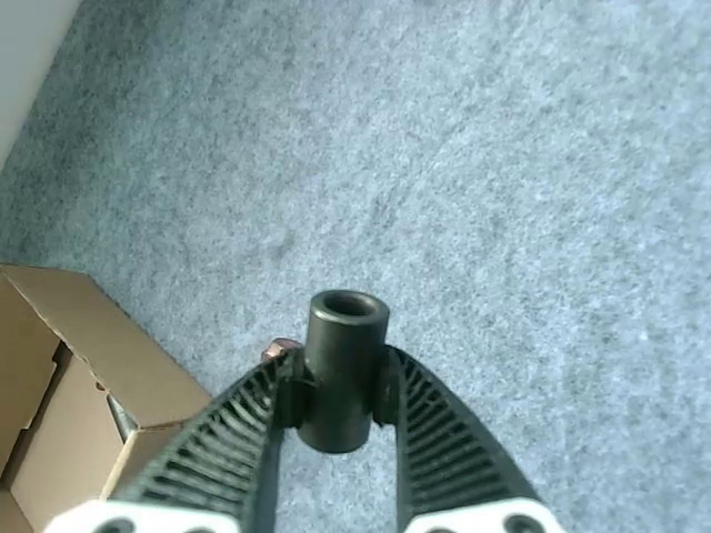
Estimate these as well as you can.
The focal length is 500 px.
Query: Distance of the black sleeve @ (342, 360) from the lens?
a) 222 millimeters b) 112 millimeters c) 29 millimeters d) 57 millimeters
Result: b) 112 millimeters
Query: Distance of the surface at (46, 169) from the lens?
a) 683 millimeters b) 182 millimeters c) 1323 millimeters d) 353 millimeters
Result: d) 353 millimeters
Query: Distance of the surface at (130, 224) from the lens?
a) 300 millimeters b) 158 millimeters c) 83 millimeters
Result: a) 300 millimeters
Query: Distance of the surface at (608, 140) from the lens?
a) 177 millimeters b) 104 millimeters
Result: a) 177 millimeters
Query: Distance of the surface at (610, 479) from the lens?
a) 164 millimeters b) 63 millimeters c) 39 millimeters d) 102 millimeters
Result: a) 164 millimeters
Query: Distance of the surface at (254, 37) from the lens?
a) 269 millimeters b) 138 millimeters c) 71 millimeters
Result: a) 269 millimeters
